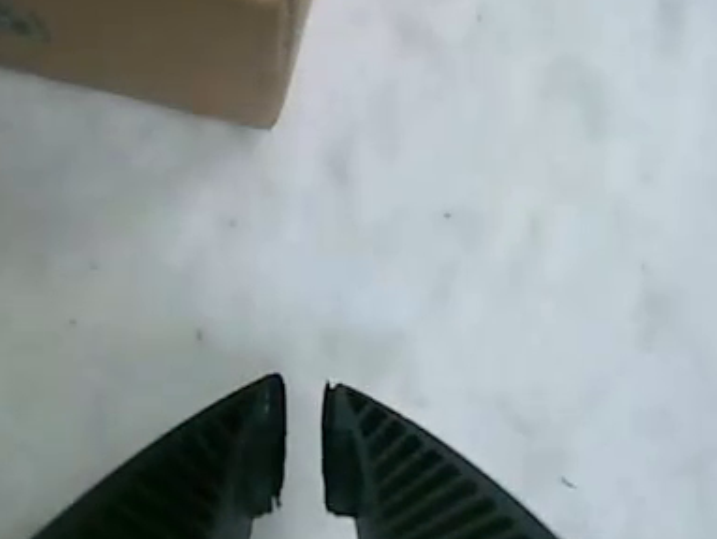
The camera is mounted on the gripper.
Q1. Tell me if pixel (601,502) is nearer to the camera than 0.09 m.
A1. no

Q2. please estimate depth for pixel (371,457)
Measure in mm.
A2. approximately 120 mm

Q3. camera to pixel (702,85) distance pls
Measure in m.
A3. approximately 0.217 m

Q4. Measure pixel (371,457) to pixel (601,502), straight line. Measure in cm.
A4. approximately 10.0 cm

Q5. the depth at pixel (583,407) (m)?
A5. approximately 0.202 m

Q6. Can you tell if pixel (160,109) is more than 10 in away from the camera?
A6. no

